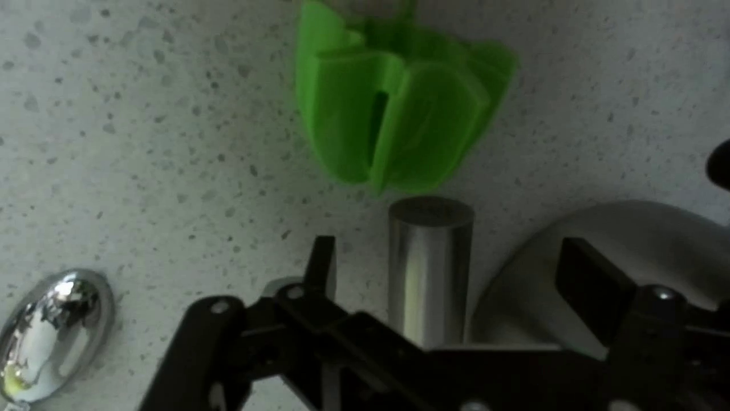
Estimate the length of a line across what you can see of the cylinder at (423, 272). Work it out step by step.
True size ≈ 3.0 cm
Endpoints: (389, 272), (468, 272)
Apparent size = 468 - 389 = 79 px
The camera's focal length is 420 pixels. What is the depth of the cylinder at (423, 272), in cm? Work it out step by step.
Distance = focal length · true size / apparent size = 420 · 3.0 / 79 = 15.9 cm
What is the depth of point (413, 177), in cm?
11.8
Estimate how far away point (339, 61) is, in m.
0.098
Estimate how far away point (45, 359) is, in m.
0.133
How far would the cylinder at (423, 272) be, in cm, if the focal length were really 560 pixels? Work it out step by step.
Distance = focal length · true size / apparent size = 560 · 3.0 / 79 = 21.3 cm
